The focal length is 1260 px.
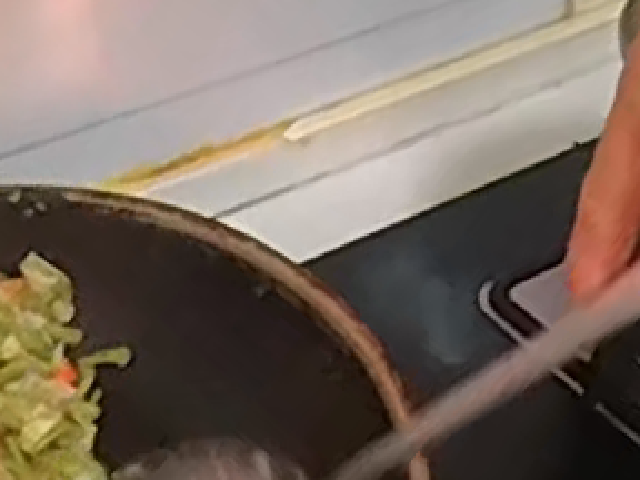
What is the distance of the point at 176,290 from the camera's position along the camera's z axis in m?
0.572

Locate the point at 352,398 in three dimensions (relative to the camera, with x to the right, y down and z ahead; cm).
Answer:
(1.4, 6.7, 52.9)

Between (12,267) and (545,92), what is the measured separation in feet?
1.679

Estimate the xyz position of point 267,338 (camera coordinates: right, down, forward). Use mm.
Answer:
(-23, 44, 555)

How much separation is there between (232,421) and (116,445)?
0.210ft

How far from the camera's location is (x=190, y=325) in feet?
1.880

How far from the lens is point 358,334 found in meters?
0.514

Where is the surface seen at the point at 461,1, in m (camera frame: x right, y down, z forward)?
(0.104, -0.176, 0.951)

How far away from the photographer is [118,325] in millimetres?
587

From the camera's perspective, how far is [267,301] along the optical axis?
55.4 cm

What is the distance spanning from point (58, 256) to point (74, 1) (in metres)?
0.186

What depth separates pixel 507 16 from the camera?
953 mm

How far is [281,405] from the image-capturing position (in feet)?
1.814

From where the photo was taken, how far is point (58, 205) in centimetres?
57.7

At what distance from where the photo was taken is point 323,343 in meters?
0.533

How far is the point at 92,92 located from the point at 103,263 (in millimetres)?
178

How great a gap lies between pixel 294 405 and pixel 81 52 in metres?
0.278

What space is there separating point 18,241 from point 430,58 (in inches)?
17.77
